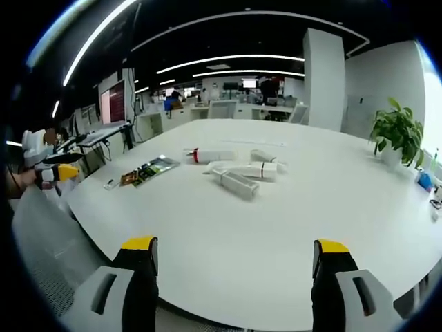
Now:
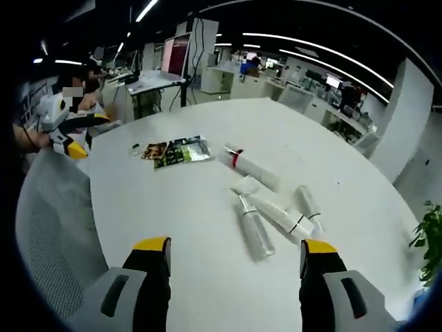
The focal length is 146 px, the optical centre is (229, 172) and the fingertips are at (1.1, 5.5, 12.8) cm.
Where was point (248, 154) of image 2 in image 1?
[204, 148]
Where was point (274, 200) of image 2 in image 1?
[238, 163]
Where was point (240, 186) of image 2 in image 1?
[208, 168]
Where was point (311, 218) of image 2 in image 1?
[271, 161]
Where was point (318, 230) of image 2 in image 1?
[280, 166]
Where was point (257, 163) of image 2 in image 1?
[213, 150]
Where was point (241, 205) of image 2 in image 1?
[215, 176]
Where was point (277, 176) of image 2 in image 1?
[233, 151]
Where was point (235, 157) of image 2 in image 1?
[194, 154]
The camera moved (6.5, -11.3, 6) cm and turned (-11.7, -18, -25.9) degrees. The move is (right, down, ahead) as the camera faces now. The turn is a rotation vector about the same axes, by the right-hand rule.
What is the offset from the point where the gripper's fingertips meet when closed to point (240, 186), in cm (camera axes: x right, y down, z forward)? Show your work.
Same point in image 1: (208, 168)
Lens distortion: small
With the camera's turn undone = (208, 168) rotated by (11.7, 18, 25.9) degrees = (264, 140)
Parallax in y = 140 - 186 = -46 px
Pixels from centre = 140 - 172 = -32 px
Depth = (focal length * move down - pixels from centre * move ahead) / parallax = (146 * (-11.3) - (-32) * 6) / (-46) = (-1649.8 - (-192)) / (-46) = -1457.8 / (-46) = 31.7 cm
Right of the camera = (x - centre x) * depth / focal length = (240 - 229) * 31.7 / 146 = 2.4 cm
Down from the camera = (y - centre y) * depth / focal length = (186 - 172) * 31.7 / 146 = 3.0 cm
From the fingertips = (right, down, depth) - fingertips = (2.4, 3.0, 31.7) - (1.1, 5.5, 12.8) = (1.3, -2.5, 18.9) cm
Between the fingers? no
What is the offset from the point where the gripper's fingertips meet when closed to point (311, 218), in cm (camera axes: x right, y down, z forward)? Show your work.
Same point in image 1: (271, 161)
Lens distortion: too large to triangulate
Depth by eye: about 26.0 cm
Right of the camera: about 17.0 cm
Down from the camera: about 9.7 cm
From the fingertips = (right, down, depth) - fingertips = (17.0, 9.7, 26.0) - (1.1, 5.5, 12.8) = (15.9, 4.2, 13.2) cm
Between the fingers? no
